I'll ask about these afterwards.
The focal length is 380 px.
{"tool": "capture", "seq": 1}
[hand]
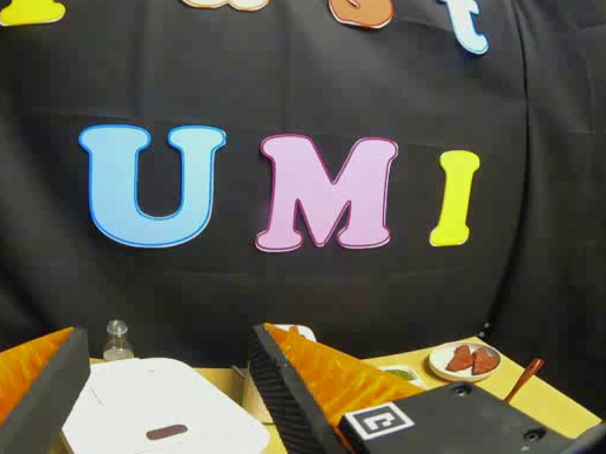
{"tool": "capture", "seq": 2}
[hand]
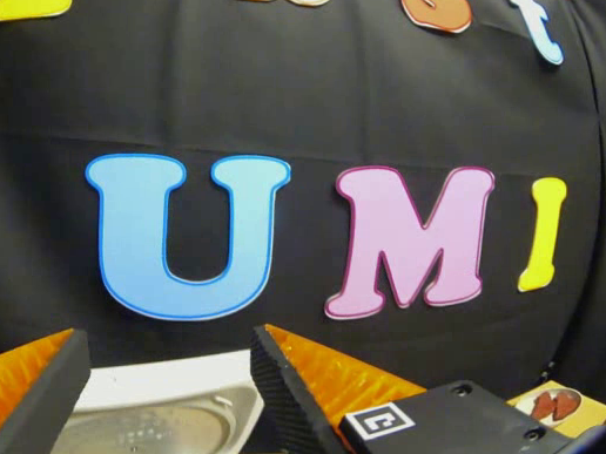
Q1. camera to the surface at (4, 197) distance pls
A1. 18.0in

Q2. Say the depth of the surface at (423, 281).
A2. 23.8in

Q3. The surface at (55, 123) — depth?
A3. 18.7in

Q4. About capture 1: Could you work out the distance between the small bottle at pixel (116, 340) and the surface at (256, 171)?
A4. 18.6in

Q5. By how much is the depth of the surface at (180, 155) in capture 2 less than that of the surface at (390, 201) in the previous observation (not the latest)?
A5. 12.6in

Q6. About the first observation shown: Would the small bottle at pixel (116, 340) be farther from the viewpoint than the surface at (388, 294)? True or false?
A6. false

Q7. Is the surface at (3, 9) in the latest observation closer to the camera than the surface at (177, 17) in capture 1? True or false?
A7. true

